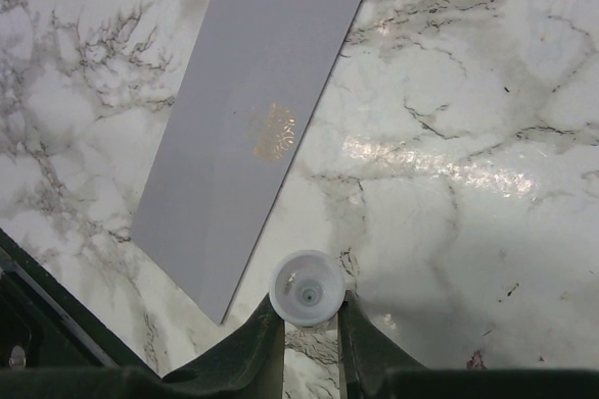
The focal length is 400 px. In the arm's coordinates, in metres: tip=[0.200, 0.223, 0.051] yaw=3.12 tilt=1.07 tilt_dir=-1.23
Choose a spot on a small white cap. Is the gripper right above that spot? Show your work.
Small white cap: at (308, 283)
Where the gripper would land: (364, 296)
Offset right in the image ≈ 0.021 m, after correcting for the viewing angle (in raw pixels, the point is left of the landing spot)
Offset up in the image ≈ 0.006 m
Image right, in the arm's axes = (cos(yaw), sin(yaw)) = (cos(3.12), sin(3.12)) = (-1.000, 0.022)
Image up, in the arm's axes = (-sin(yaw), cos(yaw)) = (-0.022, -1.000)
Move = offset right × image right + offset up × image up = 0.021 × (-1.000, 0.022) + 0.006 × (-0.022, -1.000) = (-0.021, -0.006) m
Target = tip + move = (0.200, 0.223) + (-0.021, -0.006) = (0.179, 0.217) m
Length of the move = √((-0.021)² + (-0.006)²) = 0.022 m
Lined up (within 0.02 m)? 0.022 ≥ 0.02, so no
